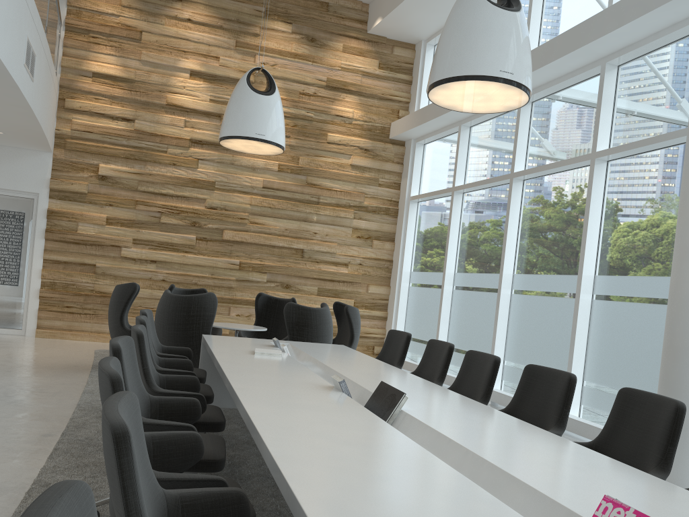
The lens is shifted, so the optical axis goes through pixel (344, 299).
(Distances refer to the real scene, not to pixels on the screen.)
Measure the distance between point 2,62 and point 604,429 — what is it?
19.3 feet

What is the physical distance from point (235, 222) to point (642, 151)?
6.74 m

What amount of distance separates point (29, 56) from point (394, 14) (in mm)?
6111

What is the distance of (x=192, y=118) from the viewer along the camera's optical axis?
413 inches

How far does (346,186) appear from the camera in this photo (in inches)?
442

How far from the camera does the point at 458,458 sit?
8.19ft

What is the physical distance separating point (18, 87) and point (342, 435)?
5853 mm

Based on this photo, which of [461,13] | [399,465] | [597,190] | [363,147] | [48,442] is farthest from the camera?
[363,147]

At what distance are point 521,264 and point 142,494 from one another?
744 centimetres

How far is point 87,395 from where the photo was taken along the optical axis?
599 centimetres

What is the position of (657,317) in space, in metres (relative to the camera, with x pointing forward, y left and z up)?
(5.98, -3.13, -0.18)

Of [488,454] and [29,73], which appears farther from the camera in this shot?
[29,73]

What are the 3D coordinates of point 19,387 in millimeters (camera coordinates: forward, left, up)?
(6105, 3322, -895)

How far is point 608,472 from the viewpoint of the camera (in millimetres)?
2347

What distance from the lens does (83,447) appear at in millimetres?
4310

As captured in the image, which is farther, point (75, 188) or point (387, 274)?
point (387, 274)

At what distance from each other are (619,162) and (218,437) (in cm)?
554

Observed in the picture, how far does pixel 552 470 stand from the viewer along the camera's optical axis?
229 centimetres

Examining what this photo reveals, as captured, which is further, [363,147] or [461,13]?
[363,147]

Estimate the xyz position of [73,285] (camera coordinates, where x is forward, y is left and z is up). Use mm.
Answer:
(10116, 4603, 250)

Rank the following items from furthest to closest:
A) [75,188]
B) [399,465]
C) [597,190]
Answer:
1. [75,188]
2. [597,190]
3. [399,465]

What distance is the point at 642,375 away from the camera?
20.0ft

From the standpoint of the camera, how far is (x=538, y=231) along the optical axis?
26.0 feet
